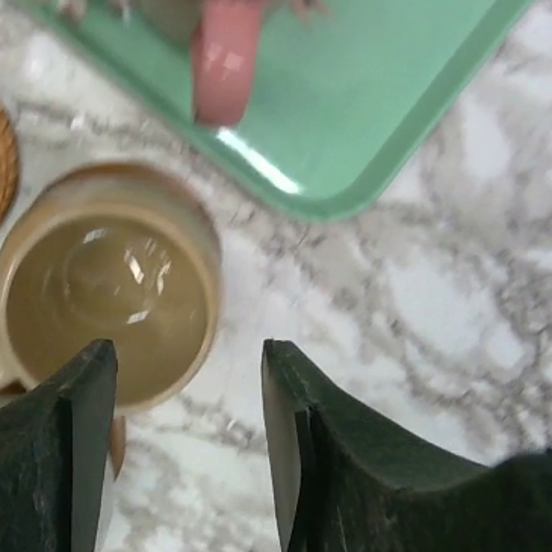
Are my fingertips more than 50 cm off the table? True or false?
false
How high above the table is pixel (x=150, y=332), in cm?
2.9 cm
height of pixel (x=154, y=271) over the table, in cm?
1.9 cm
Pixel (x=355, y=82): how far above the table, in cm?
0.0 cm
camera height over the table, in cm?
32.6 cm
